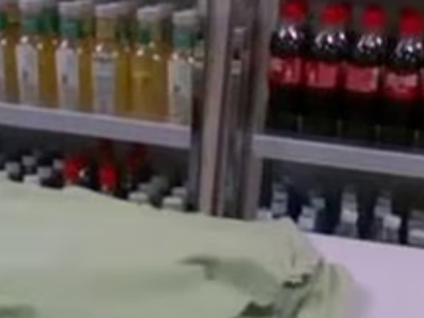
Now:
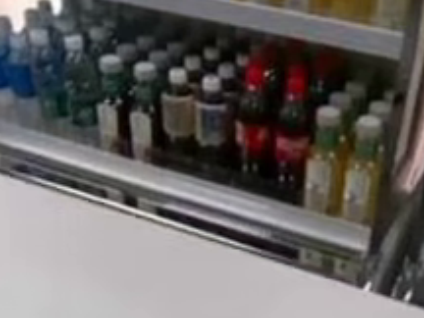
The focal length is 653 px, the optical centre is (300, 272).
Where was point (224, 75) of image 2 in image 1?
[43, 175]
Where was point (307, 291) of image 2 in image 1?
[132, 213]
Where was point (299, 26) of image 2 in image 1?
[107, 127]
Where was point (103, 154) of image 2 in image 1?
out of view
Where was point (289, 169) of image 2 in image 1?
hidden
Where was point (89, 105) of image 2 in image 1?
out of view
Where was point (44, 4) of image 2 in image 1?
out of view
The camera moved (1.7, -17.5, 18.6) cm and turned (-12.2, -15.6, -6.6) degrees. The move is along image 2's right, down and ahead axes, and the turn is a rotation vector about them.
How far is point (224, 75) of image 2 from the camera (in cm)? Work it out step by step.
In image 1: (43, 175)
Lens distortion: small
Without the rotation = (43, 175) rotated by (12.2, 15.6, 6.6) degrees = (244, 18)
Disparity in y = 18 - 75 = -57 px
Pixels from centre = 18 - 272 = -254 px
Depth = (focal length * move down - pixels from centre * move ahead) / disparity = (653 * (-17.5) - (-254) * 18.6) / (-57) = (-11427.5 - (-4724.4)) / (-57) = -6703.1 / (-57) = 117.6 cm
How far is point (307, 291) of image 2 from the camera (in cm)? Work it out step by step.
In image 1: (132, 213)
Lens distortion: small
Without the rotation = (132, 213) rotated by (12.2, 15.6, 6.6) degrees = (326, 62)
Disparity in y = 62 - 291 = -229 px
Pixels from centre = 62 - 272 = -210 px
Depth = (focal length * move down - pixels from centre * move ahead) / disparity = (653 * (-17.5) - (-210) * 18.6) / (-229) = (-11427.5 - (-3906)) / (-229) = -7521.5 / (-229) = 32.8 cm
